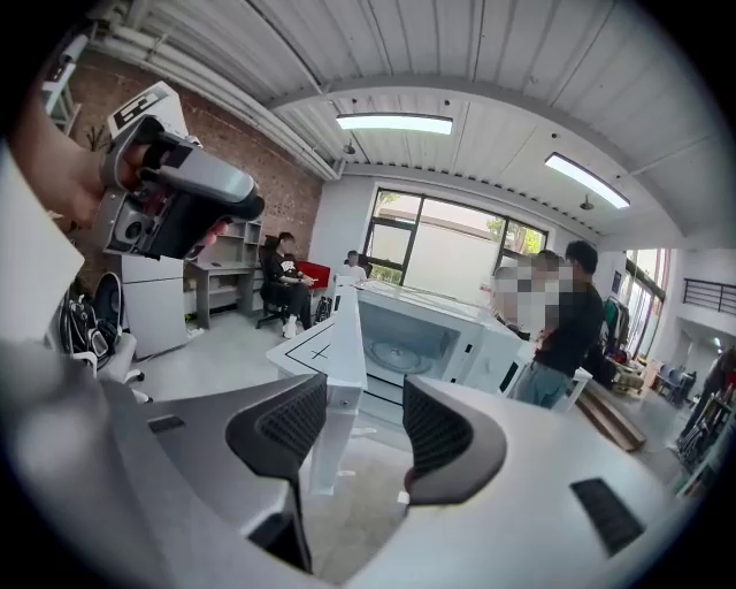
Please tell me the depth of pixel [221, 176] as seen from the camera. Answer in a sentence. Pixel [221, 176] sits 0.10 m from the camera.
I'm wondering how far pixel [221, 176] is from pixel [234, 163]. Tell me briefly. Straight-line distance, pixel [234, 163] to pixel [221, 176]: 2.66 m.
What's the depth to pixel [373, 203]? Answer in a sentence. Seen from the camera, pixel [373, 203] lies at a depth of 3.31 m.
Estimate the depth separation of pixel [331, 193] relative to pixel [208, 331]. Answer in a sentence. Measured from the camera, pixel [331, 193] sits behind pixel [208, 331] by 1.87 m.
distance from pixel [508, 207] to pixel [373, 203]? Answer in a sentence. Pixel [508, 207] and pixel [373, 203] sit about 2.62 m from each other.
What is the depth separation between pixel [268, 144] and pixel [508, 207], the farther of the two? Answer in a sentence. In this image, pixel [508, 207] is behind pixel [268, 144] by roughly 0.60 m.
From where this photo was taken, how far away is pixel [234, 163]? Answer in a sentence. The depth at pixel [234, 163] is 1.58 m.
